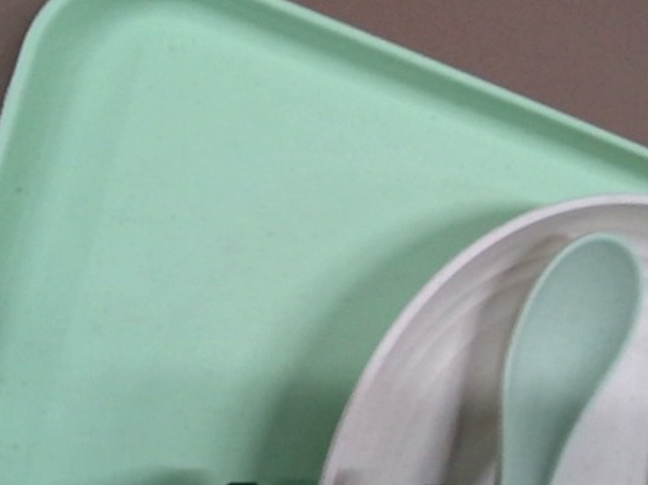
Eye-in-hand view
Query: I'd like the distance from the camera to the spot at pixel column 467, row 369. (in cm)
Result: approximately 17.7 centimetres
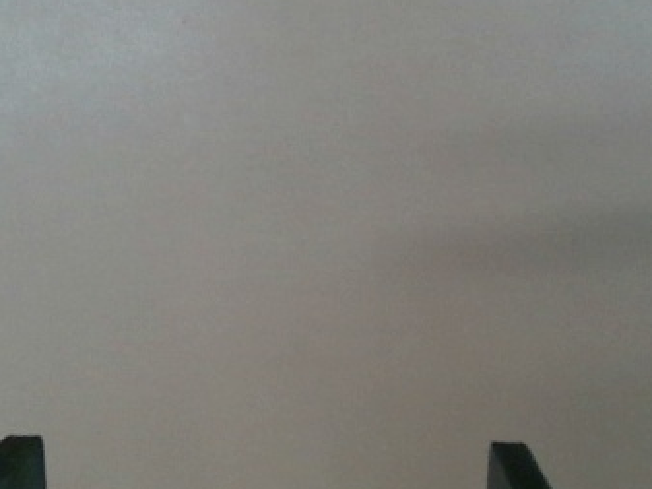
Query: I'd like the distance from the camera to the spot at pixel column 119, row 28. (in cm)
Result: approximately 59.0 centimetres
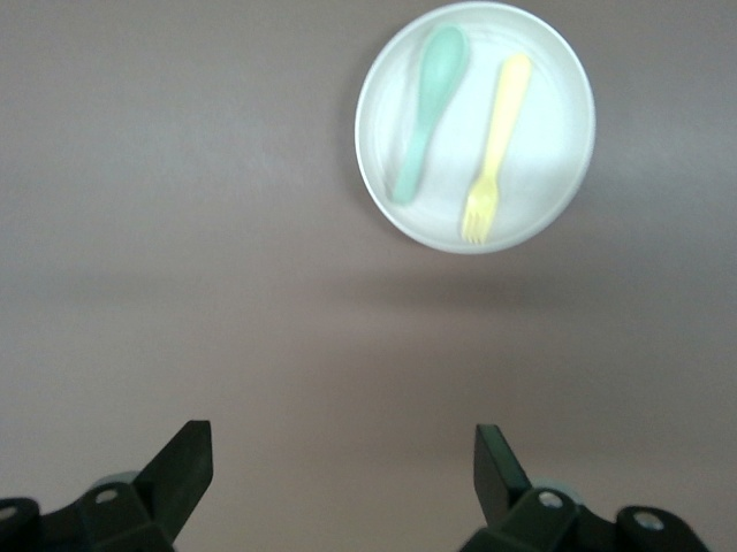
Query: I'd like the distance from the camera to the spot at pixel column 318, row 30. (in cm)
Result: approximately 37.4 centimetres
